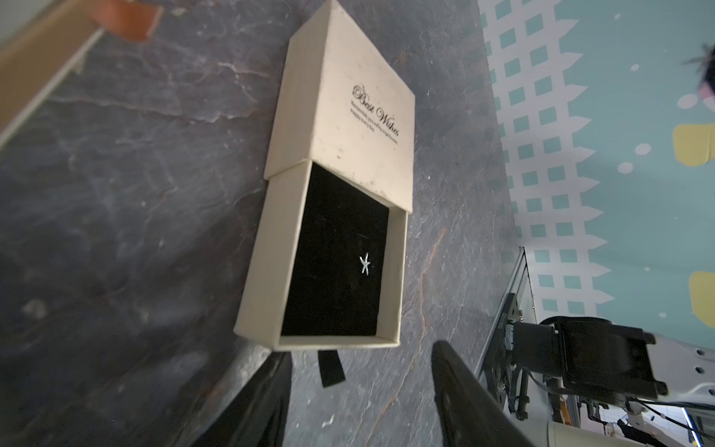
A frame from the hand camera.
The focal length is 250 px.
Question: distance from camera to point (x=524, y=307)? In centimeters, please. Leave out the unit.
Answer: 53.3

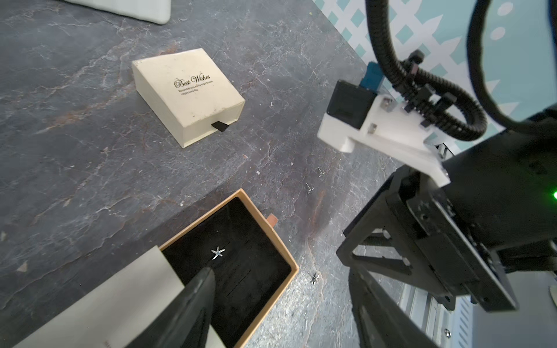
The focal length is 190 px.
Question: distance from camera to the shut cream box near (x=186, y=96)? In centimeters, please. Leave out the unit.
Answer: 19.2

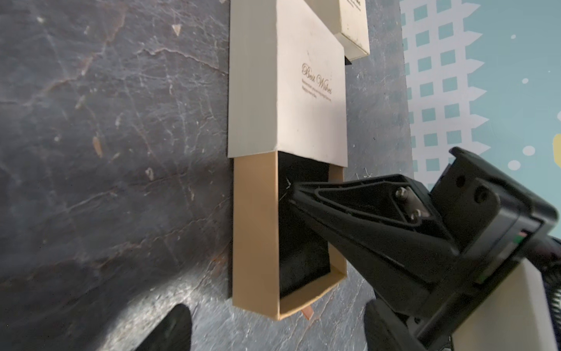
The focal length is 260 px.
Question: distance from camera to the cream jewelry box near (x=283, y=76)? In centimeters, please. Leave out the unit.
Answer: 13.8

